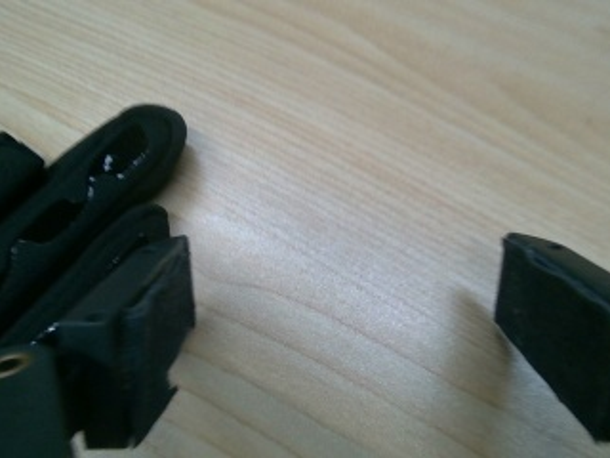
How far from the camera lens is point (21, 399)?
0.166 ft

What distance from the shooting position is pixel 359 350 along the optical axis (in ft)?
0.34

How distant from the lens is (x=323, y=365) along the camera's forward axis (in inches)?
3.96

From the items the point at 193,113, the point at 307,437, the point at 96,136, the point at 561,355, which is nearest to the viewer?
the point at 561,355

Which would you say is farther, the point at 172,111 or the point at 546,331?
the point at 172,111

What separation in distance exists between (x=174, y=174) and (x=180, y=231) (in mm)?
21

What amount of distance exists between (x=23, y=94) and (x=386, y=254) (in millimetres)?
135

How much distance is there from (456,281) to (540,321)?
0.04 meters

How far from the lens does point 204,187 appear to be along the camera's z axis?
0.13 metres

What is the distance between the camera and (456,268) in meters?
0.11

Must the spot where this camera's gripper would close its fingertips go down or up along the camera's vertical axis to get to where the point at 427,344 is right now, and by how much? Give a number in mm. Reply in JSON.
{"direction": "down", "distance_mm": 23}

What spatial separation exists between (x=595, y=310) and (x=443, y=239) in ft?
0.18

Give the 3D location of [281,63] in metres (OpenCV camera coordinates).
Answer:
(-0.009, -0.061, 0.154)

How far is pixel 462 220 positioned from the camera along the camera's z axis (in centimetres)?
12.2

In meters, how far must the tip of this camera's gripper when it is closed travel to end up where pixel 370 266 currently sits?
0.009

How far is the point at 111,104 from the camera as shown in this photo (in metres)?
0.14

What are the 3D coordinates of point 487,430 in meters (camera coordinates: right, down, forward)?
(0.042, 0.046, 0.094)

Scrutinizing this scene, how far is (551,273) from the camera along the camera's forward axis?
0.07 meters

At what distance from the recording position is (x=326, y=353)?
0.10 meters

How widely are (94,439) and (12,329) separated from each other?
4.6cm

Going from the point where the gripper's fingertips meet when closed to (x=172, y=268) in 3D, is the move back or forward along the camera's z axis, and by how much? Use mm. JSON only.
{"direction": "back", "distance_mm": 35}

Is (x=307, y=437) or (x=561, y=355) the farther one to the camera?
(x=307, y=437)

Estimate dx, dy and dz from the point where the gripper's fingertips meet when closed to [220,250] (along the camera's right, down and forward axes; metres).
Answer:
(-0.034, 0.000, 0.003)

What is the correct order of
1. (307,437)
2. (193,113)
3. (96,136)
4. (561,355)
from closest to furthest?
1. (561,355)
2. (307,437)
3. (96,136)
4. (193,113)

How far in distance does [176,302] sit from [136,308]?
15mm

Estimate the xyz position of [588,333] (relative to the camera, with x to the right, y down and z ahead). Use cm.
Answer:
(4.5, 1.7, 6.5)

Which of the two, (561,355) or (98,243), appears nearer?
(561,355)
